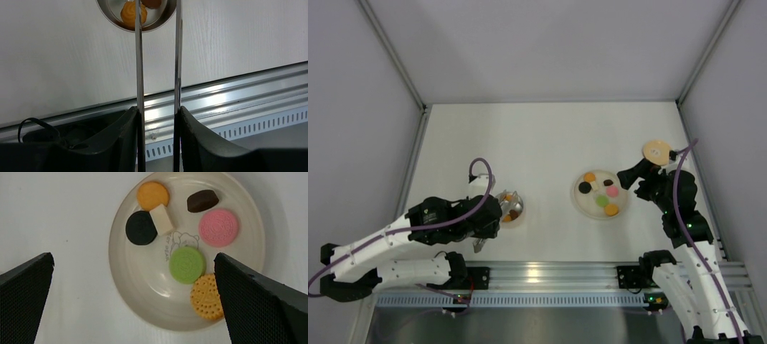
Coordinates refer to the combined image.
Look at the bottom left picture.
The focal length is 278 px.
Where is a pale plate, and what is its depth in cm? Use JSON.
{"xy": [125, 280], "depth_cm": 36.6}
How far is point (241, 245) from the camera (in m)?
0.30
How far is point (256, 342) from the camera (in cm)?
9.8
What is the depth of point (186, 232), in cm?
34.1
